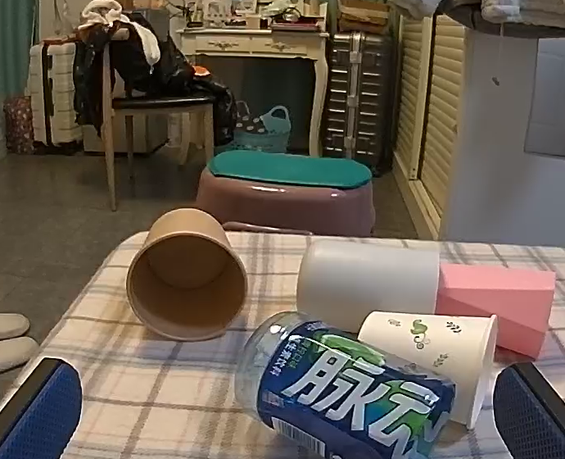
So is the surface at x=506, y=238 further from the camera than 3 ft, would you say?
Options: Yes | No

Yes

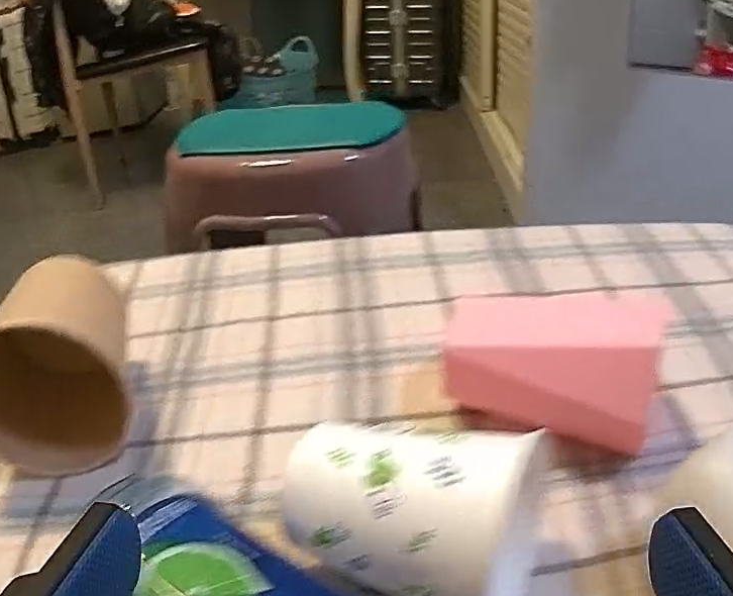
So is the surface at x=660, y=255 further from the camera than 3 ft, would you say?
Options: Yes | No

No

